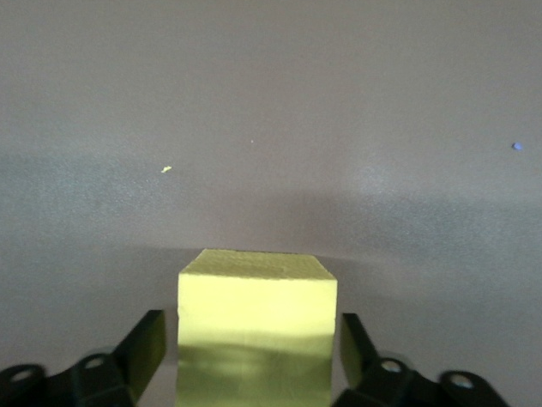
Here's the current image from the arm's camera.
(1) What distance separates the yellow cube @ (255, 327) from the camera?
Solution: 12.4 centimetres.
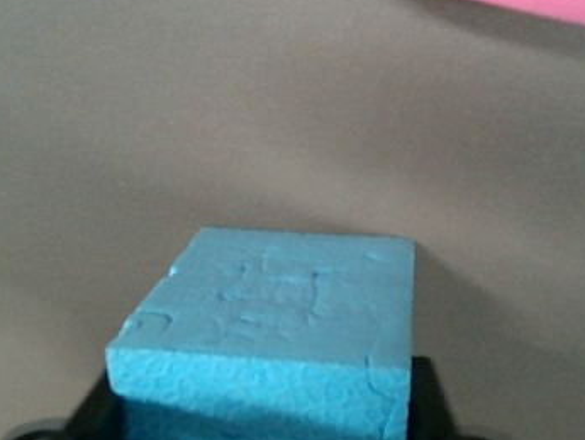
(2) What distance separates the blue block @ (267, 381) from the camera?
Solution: 12.6 centimetres.
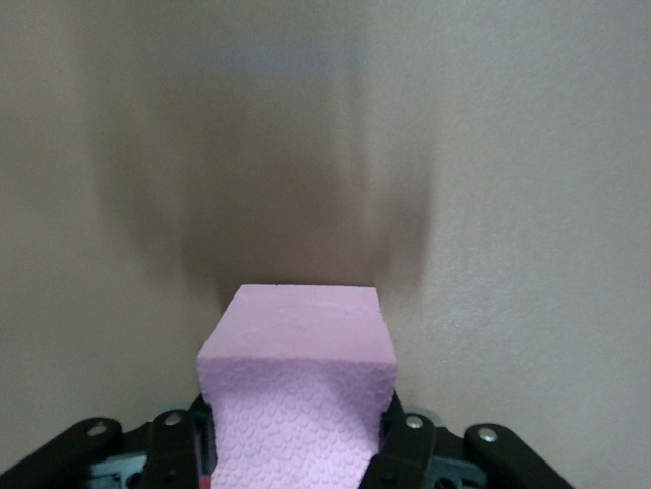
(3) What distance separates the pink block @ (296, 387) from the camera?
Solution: 11.8 centimetres.
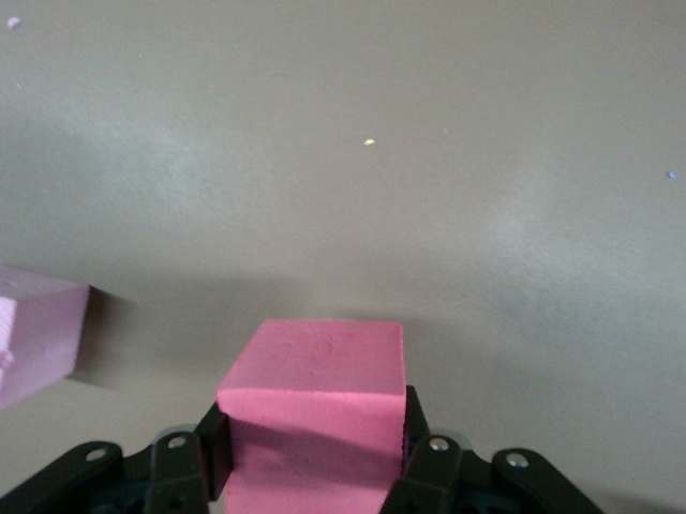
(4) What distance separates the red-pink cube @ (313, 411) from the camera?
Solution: 12.8 centimetres.
